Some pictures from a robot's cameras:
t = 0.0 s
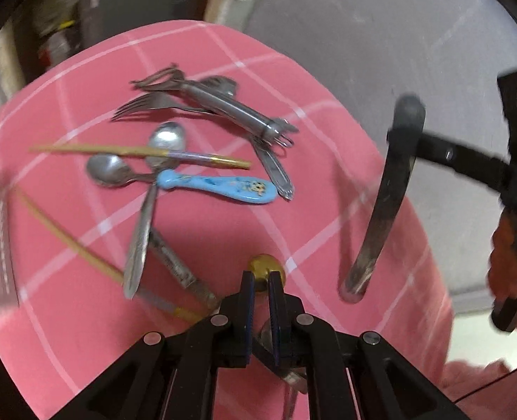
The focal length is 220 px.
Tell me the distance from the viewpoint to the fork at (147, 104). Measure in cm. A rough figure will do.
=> 15 cm
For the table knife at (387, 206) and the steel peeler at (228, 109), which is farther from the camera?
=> The steel peeler
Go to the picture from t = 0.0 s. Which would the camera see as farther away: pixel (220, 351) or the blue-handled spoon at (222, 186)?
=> The blue-handled spoon at (222, 186)
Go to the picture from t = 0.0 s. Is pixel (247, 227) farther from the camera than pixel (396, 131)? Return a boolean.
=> True
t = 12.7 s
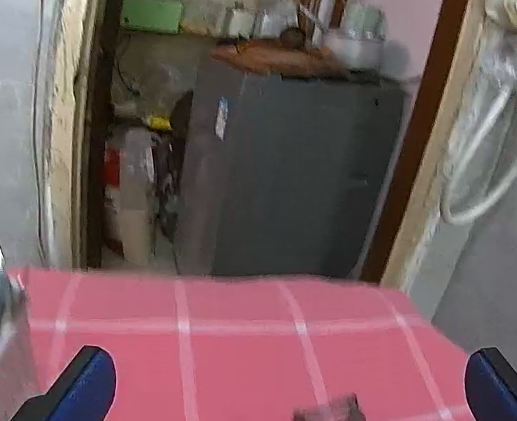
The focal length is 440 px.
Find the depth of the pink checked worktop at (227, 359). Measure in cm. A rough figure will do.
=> 33 cm
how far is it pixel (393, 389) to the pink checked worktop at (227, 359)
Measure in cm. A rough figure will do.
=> 14 cm
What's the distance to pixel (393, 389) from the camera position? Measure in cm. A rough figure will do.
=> 33 cm
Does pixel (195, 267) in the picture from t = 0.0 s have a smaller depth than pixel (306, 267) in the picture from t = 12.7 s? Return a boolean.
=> True
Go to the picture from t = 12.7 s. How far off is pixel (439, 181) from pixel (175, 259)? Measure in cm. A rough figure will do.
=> 117 cm
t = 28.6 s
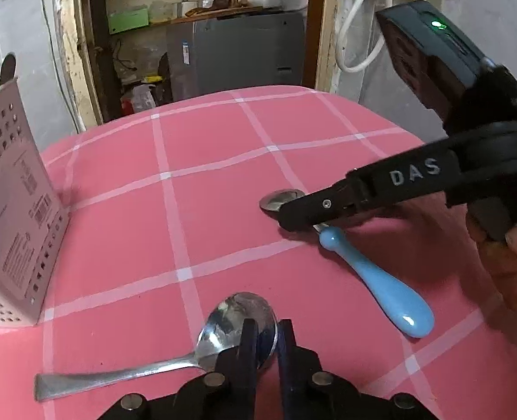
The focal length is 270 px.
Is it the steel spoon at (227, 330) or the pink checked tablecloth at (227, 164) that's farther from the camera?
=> The pink checked tablecloth
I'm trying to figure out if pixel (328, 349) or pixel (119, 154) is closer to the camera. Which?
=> Pixel (328, 349)
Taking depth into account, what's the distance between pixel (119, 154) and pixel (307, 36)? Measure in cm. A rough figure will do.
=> 80 cm
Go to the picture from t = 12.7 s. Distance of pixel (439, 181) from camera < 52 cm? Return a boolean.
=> False
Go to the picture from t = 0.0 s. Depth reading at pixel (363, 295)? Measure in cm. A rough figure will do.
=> 16 cm
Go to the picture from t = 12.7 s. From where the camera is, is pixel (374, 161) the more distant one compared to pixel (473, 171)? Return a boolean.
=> True
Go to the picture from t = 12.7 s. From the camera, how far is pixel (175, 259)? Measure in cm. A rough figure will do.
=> 174 cm
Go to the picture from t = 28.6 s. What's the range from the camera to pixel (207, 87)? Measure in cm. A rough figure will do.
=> 99 cm
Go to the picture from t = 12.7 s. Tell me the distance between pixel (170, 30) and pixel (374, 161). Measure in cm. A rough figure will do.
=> 99 cm
